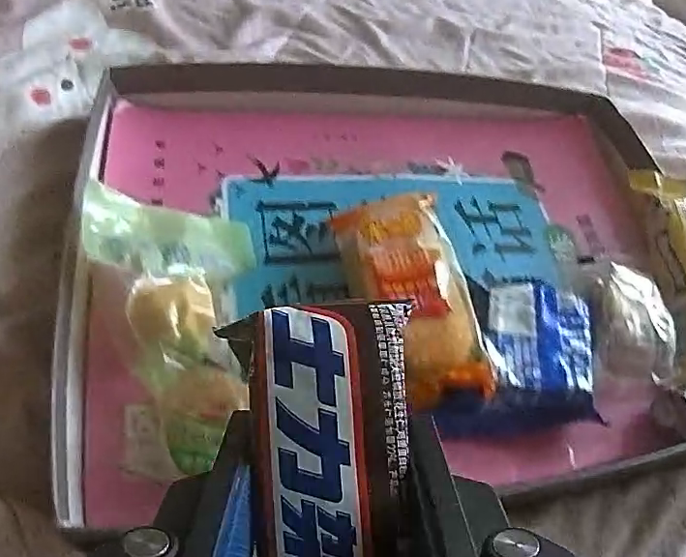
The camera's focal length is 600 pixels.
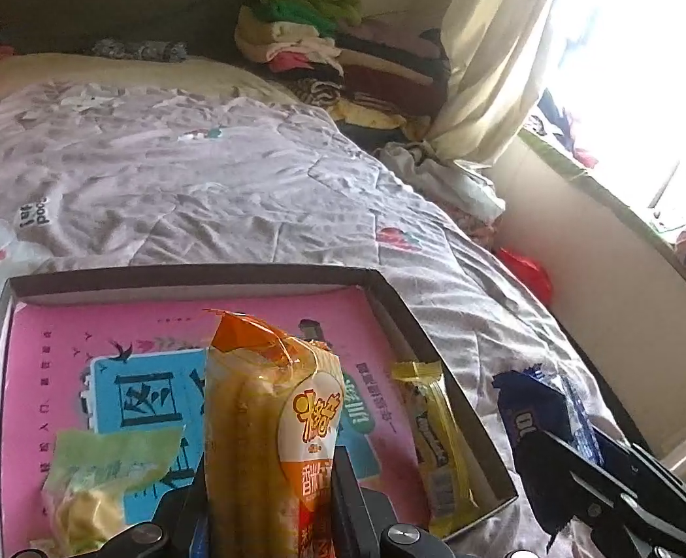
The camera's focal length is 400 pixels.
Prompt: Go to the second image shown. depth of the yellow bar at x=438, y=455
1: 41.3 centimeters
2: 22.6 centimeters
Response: 2: 22.6 centimeters

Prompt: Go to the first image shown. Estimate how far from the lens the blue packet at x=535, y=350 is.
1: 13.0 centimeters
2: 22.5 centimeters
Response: 2: 22.5 centimeters

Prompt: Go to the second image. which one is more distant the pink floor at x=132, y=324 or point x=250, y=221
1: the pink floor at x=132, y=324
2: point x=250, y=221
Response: 2: point x=250, y=221

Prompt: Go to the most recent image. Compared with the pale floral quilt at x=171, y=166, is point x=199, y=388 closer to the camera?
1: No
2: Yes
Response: 2: Yes

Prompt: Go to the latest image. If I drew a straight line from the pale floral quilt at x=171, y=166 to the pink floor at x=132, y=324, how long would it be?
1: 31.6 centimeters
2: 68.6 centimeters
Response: 1: 31.6 centimeters

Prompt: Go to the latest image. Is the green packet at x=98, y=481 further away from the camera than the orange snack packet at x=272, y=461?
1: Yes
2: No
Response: 1: Yes

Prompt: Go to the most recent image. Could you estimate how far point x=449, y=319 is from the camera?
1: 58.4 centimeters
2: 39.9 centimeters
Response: 2: 39.9 centimeters

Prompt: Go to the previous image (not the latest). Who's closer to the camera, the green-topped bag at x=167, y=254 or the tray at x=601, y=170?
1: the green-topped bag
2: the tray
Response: 1: the green-topped bag

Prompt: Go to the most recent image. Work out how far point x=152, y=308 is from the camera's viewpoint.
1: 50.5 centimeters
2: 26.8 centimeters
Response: 2: 26.8 centimeters

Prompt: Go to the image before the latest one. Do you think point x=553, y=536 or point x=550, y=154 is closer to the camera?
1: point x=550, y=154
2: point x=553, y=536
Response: 2: point x=553, y=536

